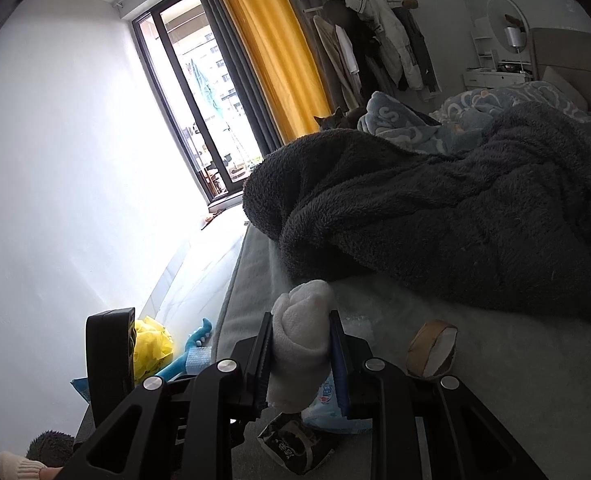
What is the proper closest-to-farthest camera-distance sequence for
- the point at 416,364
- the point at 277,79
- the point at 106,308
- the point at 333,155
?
the point at 416,364 < the point at 333,155 < the point at 106,308 < the point at 277,79

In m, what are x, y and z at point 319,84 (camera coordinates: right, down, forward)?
(0.173, -1.163, 1.599)

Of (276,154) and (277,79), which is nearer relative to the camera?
(276,154)

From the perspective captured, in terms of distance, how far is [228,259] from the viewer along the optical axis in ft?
4.753

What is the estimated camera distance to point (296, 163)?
339 millimetres

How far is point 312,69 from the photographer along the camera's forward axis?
1533mm

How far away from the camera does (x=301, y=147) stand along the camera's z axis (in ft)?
1.136

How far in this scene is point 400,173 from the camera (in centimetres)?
32.4

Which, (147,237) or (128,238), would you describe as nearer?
(128,238)

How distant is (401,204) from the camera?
25.5cm

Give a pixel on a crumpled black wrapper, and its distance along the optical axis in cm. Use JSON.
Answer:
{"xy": [293, 443], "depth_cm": 13.9}

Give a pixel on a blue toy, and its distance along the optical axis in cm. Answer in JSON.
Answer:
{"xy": [191, 345], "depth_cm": 88.8}

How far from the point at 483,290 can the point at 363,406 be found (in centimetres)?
21.7

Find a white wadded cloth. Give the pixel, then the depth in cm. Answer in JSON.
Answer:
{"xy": [301, 345], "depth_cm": 9.7}

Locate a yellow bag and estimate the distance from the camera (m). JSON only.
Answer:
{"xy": [151, 349], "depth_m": 0.841}

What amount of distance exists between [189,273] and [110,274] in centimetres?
54.4

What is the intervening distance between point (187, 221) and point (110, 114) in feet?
3.526

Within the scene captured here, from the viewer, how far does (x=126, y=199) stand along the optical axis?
1269 millimetres

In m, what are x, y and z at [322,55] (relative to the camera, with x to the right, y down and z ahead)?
(0.166, -1.217, 1.313)

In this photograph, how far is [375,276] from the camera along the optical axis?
31.9 cm

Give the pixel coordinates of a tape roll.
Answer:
(431, 349)

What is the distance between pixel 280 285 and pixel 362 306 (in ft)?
0.389
